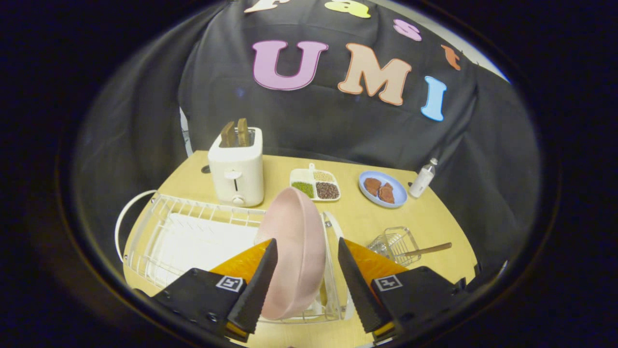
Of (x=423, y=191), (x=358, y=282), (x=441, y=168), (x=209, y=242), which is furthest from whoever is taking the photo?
(x=441, y=168)

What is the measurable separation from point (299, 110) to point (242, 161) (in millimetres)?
493

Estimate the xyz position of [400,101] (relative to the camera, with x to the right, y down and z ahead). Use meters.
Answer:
(0.458, -0.473, 0.630)

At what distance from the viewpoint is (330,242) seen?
351mm

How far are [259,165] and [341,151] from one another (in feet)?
1.87

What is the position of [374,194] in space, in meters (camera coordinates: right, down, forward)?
(0.216, 0.054, 0.522)

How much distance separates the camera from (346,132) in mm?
748

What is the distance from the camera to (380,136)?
2.489 feet

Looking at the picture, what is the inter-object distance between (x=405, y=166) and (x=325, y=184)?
617 mm

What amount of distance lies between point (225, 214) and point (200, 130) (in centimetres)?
61.5

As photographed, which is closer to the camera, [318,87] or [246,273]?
[246,273]

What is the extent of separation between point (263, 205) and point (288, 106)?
0.52m

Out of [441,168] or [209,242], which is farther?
[441,168]

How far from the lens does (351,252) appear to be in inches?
4.53

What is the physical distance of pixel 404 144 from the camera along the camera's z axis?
77.2 centimetres

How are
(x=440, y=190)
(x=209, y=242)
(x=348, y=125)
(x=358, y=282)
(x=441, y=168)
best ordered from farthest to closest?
(x=440, y=190), (x=441, y=168), (x=348, y=125), (x=209, y=242), (x=358, y=282)

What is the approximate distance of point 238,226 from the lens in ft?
1.02

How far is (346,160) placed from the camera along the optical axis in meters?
0.85

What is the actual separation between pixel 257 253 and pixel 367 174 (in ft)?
1.95

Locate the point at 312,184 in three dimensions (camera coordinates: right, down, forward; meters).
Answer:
(-0.003, 0.014, 0.514)

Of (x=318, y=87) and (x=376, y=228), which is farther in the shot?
(x=318, y=87)

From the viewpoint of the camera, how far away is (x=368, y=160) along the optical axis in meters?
0.85

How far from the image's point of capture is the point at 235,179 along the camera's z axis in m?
0.31
